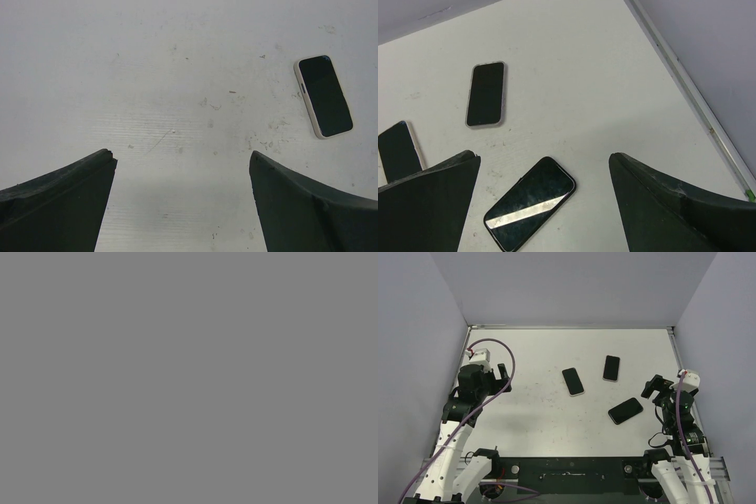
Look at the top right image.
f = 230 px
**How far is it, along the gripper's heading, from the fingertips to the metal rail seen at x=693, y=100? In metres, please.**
0.206 metres in the pointing direction.

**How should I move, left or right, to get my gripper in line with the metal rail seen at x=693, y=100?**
That's right.

